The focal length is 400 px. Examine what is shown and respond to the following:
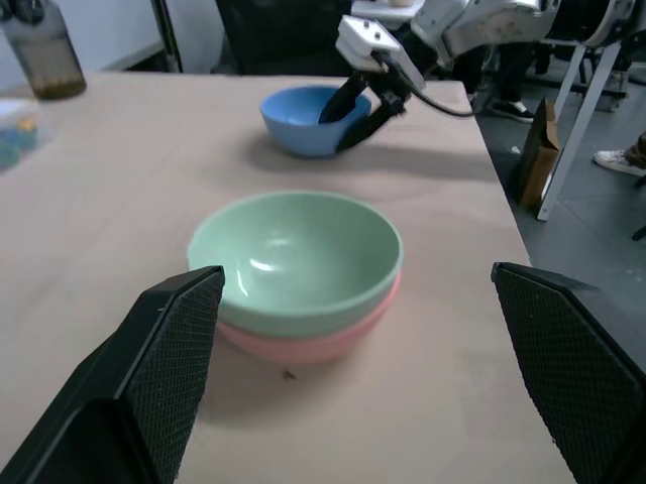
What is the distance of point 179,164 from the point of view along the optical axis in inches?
18.54

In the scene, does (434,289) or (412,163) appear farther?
(412,163)

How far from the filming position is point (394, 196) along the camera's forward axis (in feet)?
1.332

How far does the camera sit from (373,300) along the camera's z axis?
0.737 ft

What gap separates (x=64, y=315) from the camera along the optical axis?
0.980 ft

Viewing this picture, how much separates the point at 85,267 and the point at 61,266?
22mm

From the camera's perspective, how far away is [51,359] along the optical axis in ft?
0.879

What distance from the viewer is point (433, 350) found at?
26.4 centimetres

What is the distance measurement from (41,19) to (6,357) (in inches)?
21.98

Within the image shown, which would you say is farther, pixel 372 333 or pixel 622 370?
pixel 372 333

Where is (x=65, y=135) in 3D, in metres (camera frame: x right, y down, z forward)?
(-0.362, -0.152, 0.546)

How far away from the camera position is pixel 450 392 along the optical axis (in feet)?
0.791

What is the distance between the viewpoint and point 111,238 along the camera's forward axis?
0.368 metres

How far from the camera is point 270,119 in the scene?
0.443 m

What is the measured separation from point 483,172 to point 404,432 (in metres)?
0.309

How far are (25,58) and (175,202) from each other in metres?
0.436

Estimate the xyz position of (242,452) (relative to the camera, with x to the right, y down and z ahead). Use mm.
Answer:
(-46, 114, 218)

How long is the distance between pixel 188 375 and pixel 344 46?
370 mm

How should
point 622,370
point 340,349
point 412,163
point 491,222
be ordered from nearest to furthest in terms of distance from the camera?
point 622,370
point 340,349
point 491,222
point 412,163

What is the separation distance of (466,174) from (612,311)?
38.8cm

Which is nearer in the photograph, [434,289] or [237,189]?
[434,289]

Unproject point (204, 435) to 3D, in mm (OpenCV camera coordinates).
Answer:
(-69, 108, 225)

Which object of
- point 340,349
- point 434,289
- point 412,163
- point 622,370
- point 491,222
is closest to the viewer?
point 622,370
